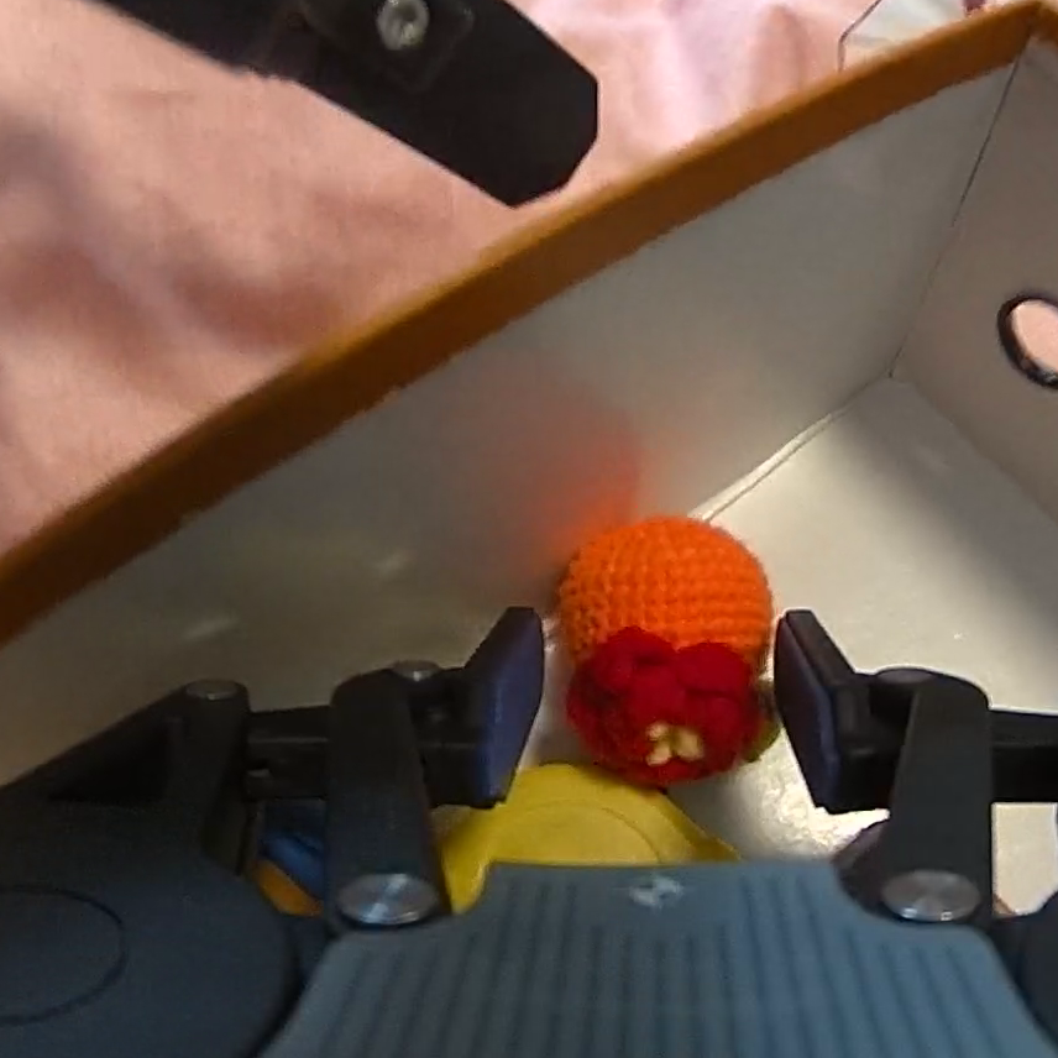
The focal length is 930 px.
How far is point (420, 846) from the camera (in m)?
0.064
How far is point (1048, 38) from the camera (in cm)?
14.1
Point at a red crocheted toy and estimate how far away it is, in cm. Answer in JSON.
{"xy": [666, 708], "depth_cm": 13.9}
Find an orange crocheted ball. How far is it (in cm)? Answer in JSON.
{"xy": [680, 580], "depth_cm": 14.9}
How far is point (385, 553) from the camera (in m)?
0.126
